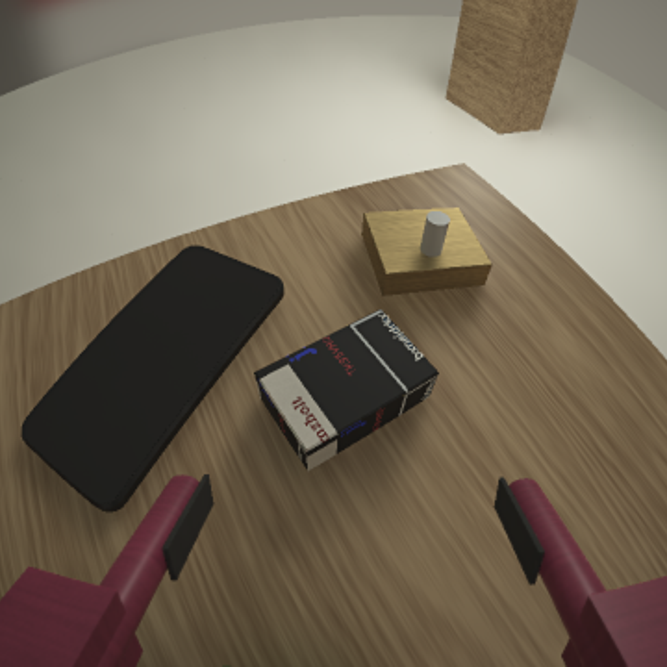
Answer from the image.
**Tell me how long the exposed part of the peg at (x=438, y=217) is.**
0.023 meters.

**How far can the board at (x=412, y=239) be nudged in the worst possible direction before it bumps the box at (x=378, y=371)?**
0.029 meters.

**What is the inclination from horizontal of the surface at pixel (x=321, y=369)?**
0 degrees.

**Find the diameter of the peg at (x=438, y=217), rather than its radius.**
0.013 meters.

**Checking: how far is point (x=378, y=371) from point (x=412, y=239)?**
0.096 meters.

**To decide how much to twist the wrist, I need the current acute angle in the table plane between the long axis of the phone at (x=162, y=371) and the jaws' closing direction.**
64 degrees.

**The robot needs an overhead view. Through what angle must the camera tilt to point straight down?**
38 degrees.

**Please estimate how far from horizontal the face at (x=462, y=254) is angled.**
0 degrees.

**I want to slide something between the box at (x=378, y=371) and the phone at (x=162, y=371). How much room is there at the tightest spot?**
0.022 meters.

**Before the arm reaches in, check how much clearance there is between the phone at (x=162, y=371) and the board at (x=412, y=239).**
0.053 meters.

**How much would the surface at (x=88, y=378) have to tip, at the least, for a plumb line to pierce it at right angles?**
0 degrees.

